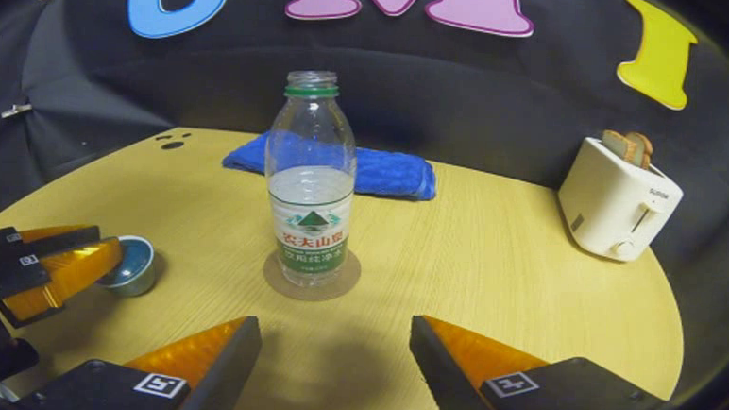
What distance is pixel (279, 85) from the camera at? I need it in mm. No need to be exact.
496
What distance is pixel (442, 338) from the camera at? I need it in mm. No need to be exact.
116
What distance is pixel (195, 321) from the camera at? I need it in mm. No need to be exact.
214
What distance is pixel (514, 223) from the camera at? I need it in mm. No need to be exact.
408
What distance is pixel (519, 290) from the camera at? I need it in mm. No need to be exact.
297
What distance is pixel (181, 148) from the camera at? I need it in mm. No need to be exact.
524
